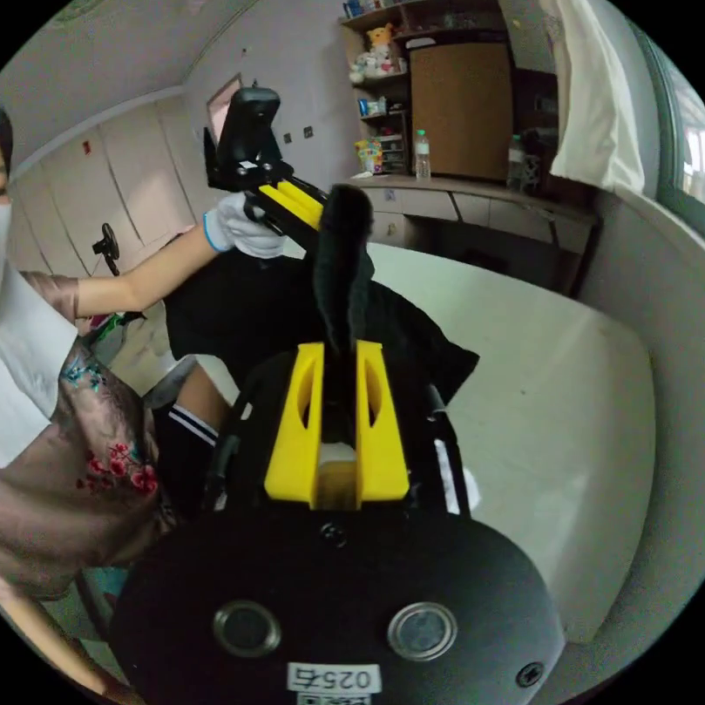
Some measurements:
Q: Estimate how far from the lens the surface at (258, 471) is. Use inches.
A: 2.4 in
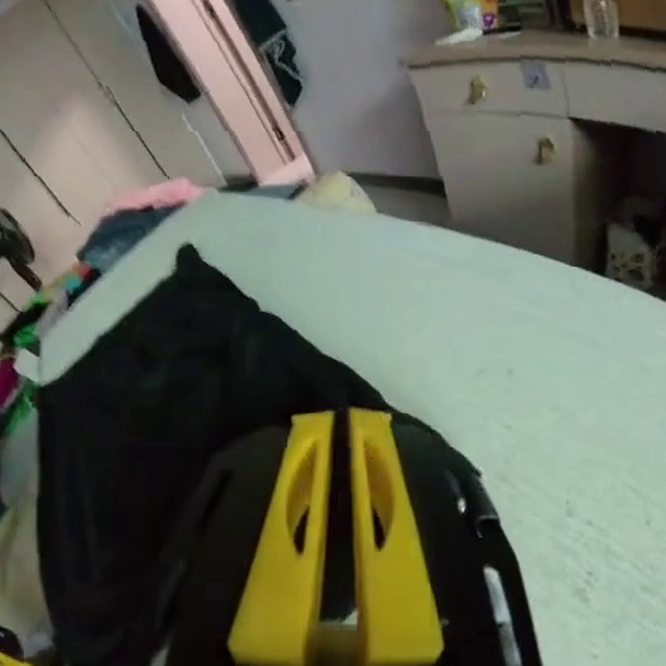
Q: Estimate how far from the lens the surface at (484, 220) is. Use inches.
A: 46.9 in
